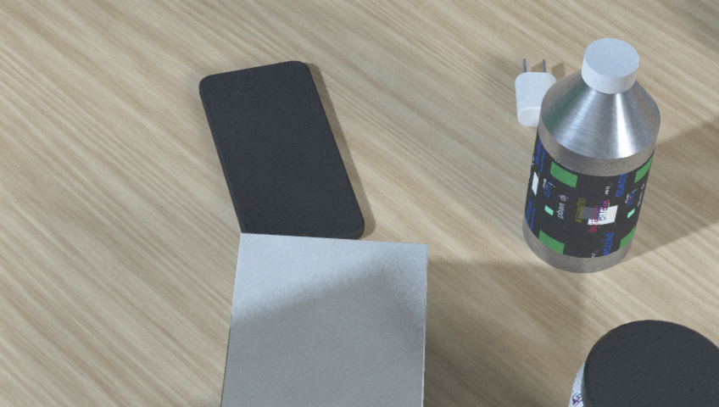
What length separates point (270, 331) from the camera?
92.7 centimetres

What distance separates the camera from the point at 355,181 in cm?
110.9

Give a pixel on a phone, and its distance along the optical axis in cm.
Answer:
(280,153), 111.1 cm

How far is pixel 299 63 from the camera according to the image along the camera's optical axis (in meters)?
1.161

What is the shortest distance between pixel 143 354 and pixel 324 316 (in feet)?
0.453

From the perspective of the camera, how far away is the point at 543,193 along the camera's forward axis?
1.034m

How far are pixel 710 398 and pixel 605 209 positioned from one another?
199 millimetres

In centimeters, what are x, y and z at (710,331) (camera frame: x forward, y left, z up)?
(104.3, -20.5, -7.5)

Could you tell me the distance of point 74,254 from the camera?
1064mm

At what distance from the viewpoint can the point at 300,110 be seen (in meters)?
1.134

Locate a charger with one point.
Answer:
(532,93)

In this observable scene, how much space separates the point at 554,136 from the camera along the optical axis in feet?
3.272

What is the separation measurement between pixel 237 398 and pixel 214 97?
0.293m

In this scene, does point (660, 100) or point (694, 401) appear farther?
point (660, 100)

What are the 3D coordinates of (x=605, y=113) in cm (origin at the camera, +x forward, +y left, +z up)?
(98.2, -13.5, 5.0)

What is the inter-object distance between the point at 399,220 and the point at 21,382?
248 mm

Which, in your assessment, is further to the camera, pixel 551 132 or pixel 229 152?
pixel 229 152

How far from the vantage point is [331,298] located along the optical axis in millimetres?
941

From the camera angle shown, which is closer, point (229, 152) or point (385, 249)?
point (385, 249)
